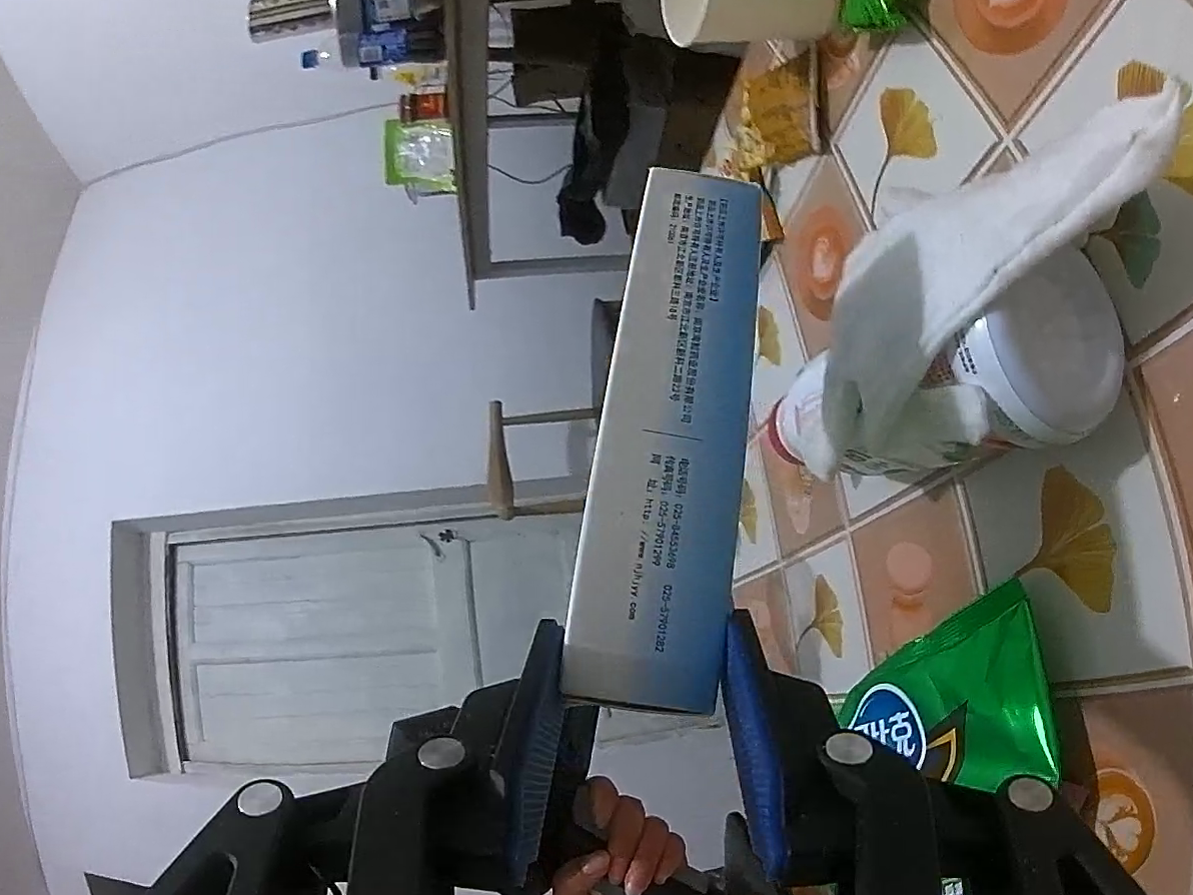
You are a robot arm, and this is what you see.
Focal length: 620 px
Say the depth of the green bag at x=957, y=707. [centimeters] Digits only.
20.1
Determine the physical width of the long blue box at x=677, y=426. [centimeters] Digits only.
2.9
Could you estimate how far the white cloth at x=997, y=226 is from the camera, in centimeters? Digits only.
12.1
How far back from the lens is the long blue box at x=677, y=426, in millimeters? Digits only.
123
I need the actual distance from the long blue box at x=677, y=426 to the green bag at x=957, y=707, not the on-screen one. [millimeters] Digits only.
169
